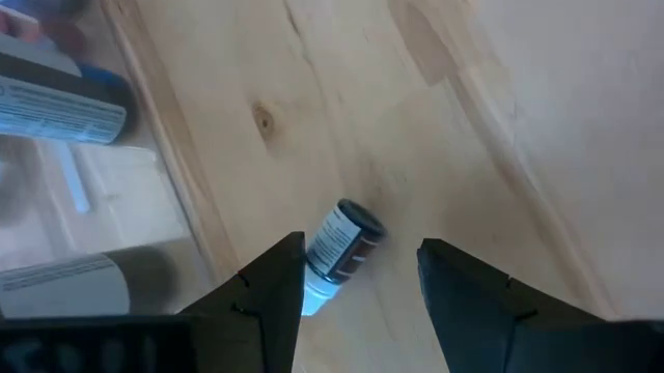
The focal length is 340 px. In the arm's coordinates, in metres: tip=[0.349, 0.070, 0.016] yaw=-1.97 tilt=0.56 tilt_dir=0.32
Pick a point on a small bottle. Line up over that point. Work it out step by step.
Small bottle: pixel (351, 233)
Where the gripper would land: (365, 248)
Gap right in the image ≈ -0.002 m
Gap up in the image ≈ 0.006 m
Image right, in the arm's axes = (cos(yaw), sin(yaw)) = (cos(-1.97), sin(-1.97)) = (-0.389, -0.921)
Image up, in the arm's axes = (-sin(yaw), cos(yaw)) = (0.921, -0.389)
Move = gap right × image right + gap up × image up = -0.002 × (-0.389, -0.921) + 0.006 × (0.921, -0.389) = (0.006, 0.000) m
Target = tip + move = (0.349, 0.070) + (0.006, 0.000) = (0.355, 0.070) m
Distance to move = √(0.006² + 0.000²) = 0.006 m
Lined up before moving (within 0.02 m)? 0.006 < 0.02, so yes
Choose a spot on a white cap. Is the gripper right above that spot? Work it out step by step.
White cap: pixel (322, 290)
Where the gripper would land: (365, 248)
Gap right in the image ≈ -0.014 m
Gap up in the image ≈ -0.013 m
Image right, in the arm's axes = (cos(yaw), sin(yaw)) = (cos(-1.97), sin(-1.97)) = (-0.389, -0.921)
Image up, in the arm's axes = (-sin(yaw), cos(yaw)) = (0.921, -0.389)
Move = gap right × image right + gap up × image up = -0.014 × (-0.389, -0.921) + (-0.013) × (0.921, -0.389) = (-0.007, 0.018) m
Target = tip + move = (0.349, 0.070) + (-0.007, 0.018) = (0.342, 0.088) m
Distance to move = √((-0.007)² + 0.018²) = 0.019 m
Lined up (within 0.02 m)? 0.019 < 0.02, so yes
